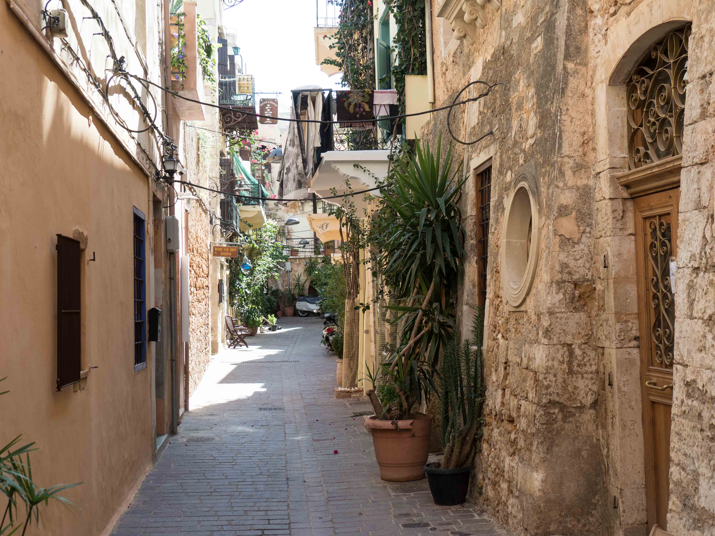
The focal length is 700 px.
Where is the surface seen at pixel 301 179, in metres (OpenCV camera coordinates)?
(-0.98, -1.56, 12.27)

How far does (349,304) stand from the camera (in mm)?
13266

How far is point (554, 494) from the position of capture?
4676 mm

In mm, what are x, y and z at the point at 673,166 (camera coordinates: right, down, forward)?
(1781, -573, 3926)

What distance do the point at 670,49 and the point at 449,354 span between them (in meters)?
3.25

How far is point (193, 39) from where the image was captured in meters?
10.4

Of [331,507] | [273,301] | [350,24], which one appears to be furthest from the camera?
[273,301]

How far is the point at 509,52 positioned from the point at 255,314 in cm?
2252

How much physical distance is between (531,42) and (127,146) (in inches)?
148

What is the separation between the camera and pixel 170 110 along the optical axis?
9992 millimetres

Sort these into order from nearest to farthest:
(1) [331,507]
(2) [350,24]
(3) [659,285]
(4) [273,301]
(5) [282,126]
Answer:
(3) [659,285] < (1) [331,507] < (2) [350,24] < (4) [273,301] < (5) [282,126]

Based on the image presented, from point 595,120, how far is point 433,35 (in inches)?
190

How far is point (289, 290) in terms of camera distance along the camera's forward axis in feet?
143

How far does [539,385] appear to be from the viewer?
4770 mm

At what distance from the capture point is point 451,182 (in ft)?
24.1

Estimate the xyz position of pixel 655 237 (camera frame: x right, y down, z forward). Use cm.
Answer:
(184, -19, 429)

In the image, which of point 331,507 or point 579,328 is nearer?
point 579,328

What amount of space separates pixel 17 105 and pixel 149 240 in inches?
183

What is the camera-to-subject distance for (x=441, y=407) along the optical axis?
671 centimetres

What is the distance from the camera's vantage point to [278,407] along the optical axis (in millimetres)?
11773

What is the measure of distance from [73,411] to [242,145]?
660 inches

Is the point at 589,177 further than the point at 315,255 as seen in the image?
No
